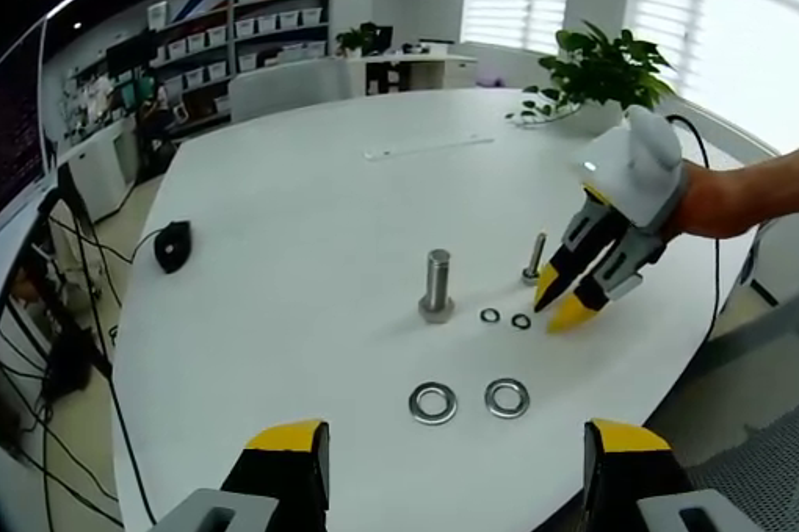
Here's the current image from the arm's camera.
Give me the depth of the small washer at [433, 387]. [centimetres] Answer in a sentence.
The camera is separated from the small washer at [433, 387] by 25.3 cm.

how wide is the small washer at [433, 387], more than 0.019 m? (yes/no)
Yes.

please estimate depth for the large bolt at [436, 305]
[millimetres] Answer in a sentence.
The distance between the lens and the large bolt at [436, 305] is 295 mm.

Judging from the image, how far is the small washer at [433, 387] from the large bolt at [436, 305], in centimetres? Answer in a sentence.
distance from the small washer at [433, 387] to the large bolt at [436, 305] is roughly 7.5 cm

